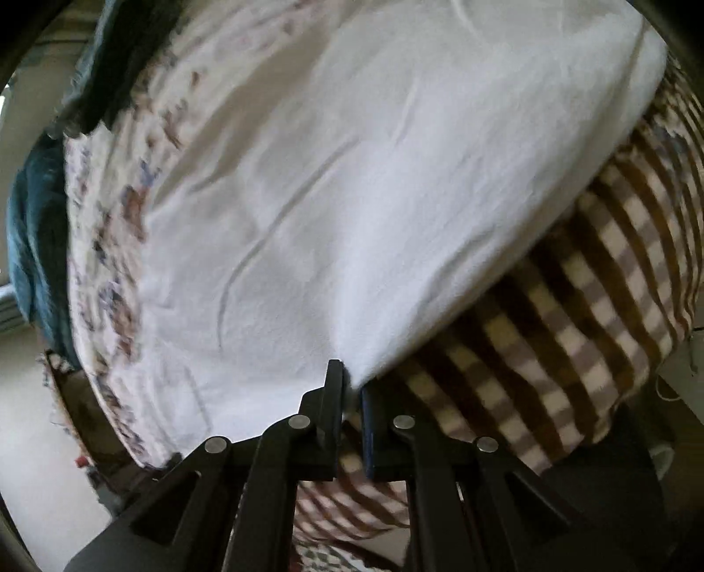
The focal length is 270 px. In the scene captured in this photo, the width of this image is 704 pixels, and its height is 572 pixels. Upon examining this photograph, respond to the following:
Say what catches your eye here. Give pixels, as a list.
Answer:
- blanket [571,298]
- pants [352,198]

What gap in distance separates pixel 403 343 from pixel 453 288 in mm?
32

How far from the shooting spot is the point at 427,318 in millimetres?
115

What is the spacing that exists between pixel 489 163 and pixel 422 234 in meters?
0.046

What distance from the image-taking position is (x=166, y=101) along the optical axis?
24.8cm

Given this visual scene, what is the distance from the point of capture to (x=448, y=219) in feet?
0.363

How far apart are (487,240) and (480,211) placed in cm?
1.3

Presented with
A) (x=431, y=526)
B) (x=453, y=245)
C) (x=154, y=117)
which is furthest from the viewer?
(x=154, y=117)

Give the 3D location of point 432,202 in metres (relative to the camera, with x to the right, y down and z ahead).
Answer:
(0.037, -0.042, 0.114)

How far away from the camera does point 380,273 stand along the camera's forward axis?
12.6cm

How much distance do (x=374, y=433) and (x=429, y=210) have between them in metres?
0.093

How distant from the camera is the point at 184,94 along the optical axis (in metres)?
0.229

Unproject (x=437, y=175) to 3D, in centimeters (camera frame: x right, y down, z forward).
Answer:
(4.0, -5.5, 11.2)

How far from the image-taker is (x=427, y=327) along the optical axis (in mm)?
115

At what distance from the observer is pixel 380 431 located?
7.5cm

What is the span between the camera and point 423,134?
0.115 metres

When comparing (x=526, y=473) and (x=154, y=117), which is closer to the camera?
(x=526, y=473)

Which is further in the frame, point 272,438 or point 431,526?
point 272,438
